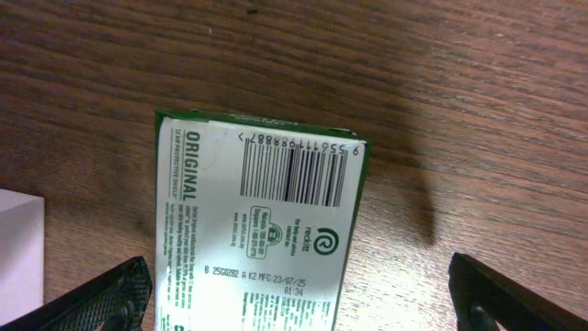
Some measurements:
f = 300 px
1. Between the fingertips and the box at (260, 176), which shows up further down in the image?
the fingertips
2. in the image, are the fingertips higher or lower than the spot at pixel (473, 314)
higher
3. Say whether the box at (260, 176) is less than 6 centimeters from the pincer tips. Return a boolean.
true
